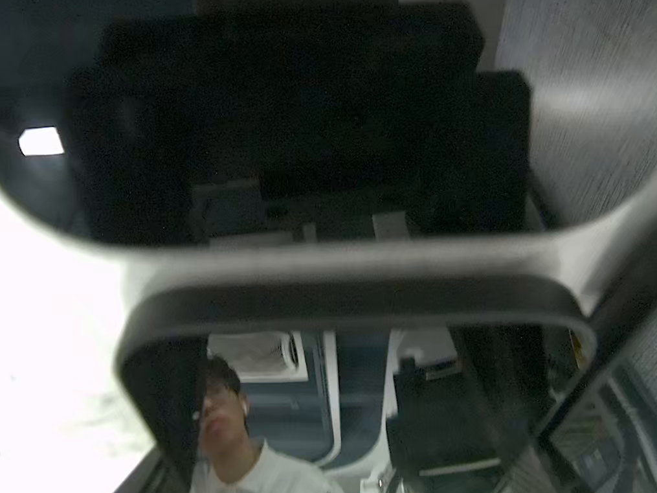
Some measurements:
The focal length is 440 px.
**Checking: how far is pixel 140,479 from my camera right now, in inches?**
3.1 inches

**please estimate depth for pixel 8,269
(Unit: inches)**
2.4 inches

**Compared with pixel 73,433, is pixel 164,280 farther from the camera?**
no

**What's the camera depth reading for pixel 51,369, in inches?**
3.1 inches

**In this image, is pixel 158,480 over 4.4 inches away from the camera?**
no

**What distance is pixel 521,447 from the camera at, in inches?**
3.5 inches

